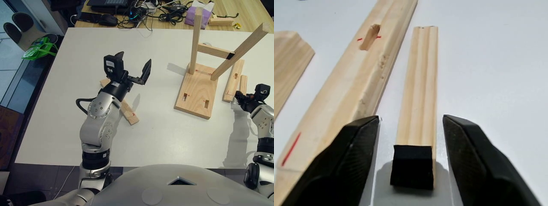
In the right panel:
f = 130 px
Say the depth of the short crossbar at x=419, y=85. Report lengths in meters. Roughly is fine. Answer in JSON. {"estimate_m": 0.12}
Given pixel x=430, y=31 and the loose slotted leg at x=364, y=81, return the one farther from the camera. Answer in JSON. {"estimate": "pixel x=430, y=31"}
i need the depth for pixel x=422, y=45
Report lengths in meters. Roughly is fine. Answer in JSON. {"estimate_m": 0.14}
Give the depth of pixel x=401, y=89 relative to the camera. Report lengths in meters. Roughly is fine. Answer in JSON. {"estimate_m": 0.13}
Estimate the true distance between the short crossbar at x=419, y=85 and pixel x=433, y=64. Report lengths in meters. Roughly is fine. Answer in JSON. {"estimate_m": 0.03}
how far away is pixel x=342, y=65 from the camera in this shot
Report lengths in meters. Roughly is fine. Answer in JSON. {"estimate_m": 0.12}
